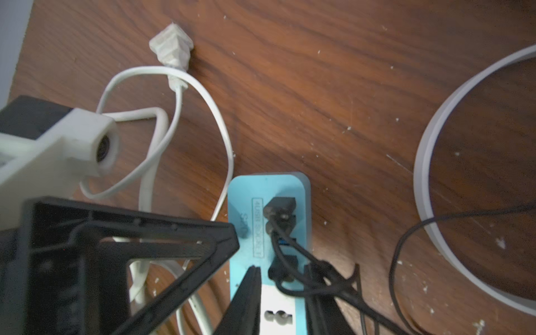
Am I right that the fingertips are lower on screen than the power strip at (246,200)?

Yes.

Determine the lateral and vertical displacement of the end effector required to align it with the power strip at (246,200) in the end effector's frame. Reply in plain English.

For the TCP to aim directly at the power strip at (246,200), the required in-plane correction is 0.019 m left and 0.024 m up.

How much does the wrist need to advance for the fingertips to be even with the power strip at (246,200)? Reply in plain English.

Only counting the approach direction, the power strip at (246,200) is forward of the fingertip plane by 0.027 m.

